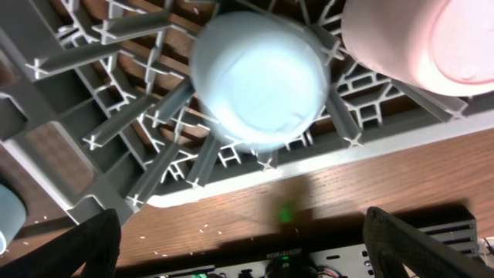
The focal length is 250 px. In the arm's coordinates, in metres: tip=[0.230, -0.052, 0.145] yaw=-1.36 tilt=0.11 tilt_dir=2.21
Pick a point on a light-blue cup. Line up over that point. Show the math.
Light-blue cup: at (12, 209)
Where the gripper would land: (262, 98)
Error right in the picture ≈ -0.326 m
Error up in the picture ≈ -0.160 m
Picture right, in the arm's axes = (cos(yaw), sin(yaw)) = (cos(-1.36), sin(-1.36)) = (0.209, -0.978)
Picture up, in the arm's axes = (-sin(yaw), cos(yaw)) = (0.978, 0.209)
Move = error right · picture right + error up · picture up = -0.326 · (0.209, -0.978) + (-0.160) · (0.978, 0.209) = (-0.225, 0.285) m
New position = tip + move = (0.230, -0.052) + (-0.225, 0.285) = (0.005, 0.233) m
Length of the move = √((-0.225)² + 0.285²) = 0.363 m
Lined up before the move (within 0.02 m)? 0.363 ≥ 0.02, so no
